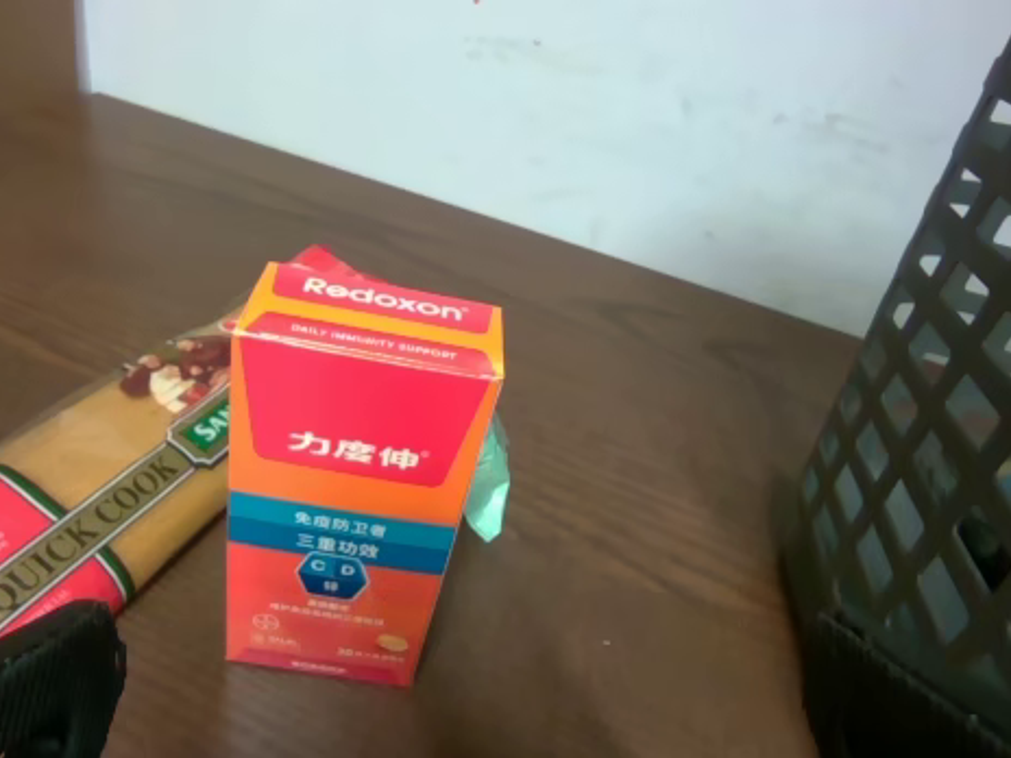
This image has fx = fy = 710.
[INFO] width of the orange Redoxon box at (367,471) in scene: 6.7cm
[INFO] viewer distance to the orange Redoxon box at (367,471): 19.6cm
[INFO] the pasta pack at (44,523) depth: 24.6cm
